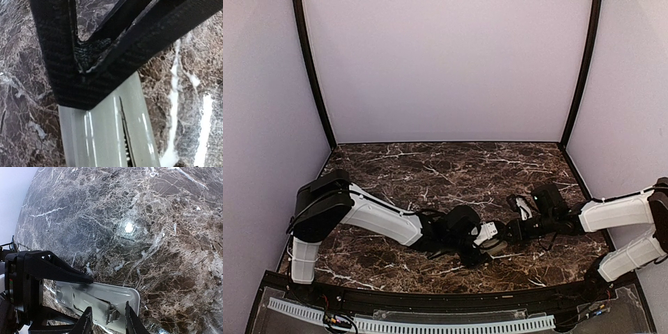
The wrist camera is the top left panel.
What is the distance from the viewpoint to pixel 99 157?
0.078 meters

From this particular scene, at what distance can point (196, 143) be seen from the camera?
0.102 m

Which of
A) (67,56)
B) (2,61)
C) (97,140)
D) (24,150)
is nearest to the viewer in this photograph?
(67,56)

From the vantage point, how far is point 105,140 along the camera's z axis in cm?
8.0

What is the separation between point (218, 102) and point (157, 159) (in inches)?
2.32

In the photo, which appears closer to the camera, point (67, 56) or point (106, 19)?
point (67, 56)

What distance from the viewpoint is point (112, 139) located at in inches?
3.16

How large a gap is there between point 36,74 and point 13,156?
61mm

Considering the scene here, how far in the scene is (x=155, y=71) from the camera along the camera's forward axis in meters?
0.121

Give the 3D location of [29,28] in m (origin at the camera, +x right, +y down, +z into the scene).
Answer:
(-0.072, -0.047, 0.146)

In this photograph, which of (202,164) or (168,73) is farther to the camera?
(168,73)

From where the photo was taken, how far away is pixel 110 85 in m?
0.067

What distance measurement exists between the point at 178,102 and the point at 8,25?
0.159 meters

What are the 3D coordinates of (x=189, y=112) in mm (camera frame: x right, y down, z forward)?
(49, 18, 109)

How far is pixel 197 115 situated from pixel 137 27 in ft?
0.256

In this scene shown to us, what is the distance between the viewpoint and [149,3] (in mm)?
87

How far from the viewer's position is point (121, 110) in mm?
86

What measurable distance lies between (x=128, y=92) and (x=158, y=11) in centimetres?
4.7

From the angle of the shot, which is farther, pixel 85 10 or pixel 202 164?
pixel 85 10

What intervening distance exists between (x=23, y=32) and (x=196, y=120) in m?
0.151

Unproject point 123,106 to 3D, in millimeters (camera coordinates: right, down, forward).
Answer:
(6, 11, 88)

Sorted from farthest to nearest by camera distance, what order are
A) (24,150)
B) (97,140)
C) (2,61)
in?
(2,61) → (24,150) → (97,140)

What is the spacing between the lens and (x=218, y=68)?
117 millimetres
